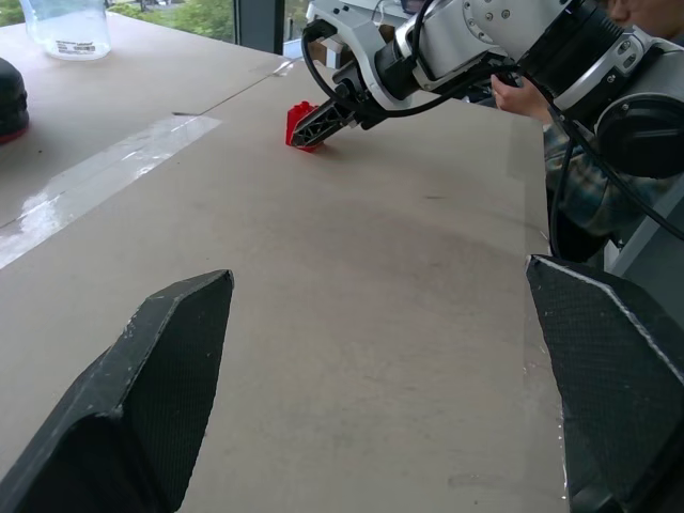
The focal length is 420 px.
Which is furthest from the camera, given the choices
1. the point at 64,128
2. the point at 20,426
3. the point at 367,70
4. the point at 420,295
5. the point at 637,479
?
the point at 64,128

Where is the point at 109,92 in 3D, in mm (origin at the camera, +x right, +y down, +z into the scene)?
(-275, -194, 493)

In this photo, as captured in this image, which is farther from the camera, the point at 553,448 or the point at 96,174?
the point at 96,174

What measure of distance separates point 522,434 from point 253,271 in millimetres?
188

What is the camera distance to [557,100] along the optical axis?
0.297 metres

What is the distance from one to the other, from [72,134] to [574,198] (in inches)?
32.53

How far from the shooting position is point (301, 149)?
433 millimetres

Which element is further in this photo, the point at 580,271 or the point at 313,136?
the point at 313,136

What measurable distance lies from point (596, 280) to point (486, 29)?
0.274 m

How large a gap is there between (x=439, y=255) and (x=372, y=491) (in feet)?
0.604

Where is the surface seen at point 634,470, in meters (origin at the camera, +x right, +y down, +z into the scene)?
(0.045, 0.033, 0.065)

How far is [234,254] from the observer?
0.300 m

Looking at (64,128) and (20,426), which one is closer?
(20,426)

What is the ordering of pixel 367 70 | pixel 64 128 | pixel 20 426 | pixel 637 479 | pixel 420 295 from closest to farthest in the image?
1. pixel 637 479
2. pixel 20 426
3. pixel 420 295
4. pixel 367 70
5. pixel 64 128

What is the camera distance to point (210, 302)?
84 millimetres

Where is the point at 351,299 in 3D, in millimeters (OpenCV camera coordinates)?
(5, 28, 278)

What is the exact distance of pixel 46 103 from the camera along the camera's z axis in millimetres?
450

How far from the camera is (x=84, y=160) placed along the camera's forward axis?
37.4cm

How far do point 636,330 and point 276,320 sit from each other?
8.39 inches

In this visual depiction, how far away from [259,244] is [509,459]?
209mm

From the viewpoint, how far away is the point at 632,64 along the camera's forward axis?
10.60 inches

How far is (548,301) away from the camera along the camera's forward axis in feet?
0.296

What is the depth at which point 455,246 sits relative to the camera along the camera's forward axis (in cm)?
33.8
